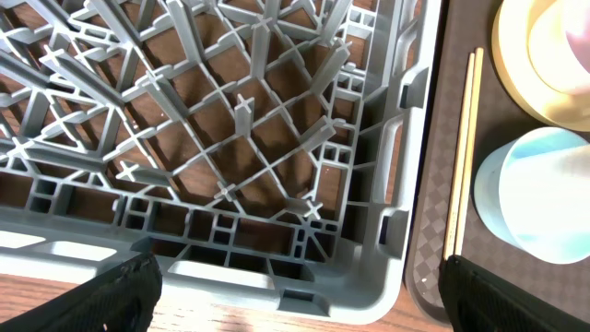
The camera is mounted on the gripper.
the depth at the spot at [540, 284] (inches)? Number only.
11.9
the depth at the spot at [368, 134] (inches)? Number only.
10.1
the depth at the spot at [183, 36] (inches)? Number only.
8.5
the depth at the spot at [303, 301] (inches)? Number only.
7.0
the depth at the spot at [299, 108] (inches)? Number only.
10.8
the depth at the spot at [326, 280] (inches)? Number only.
8.3
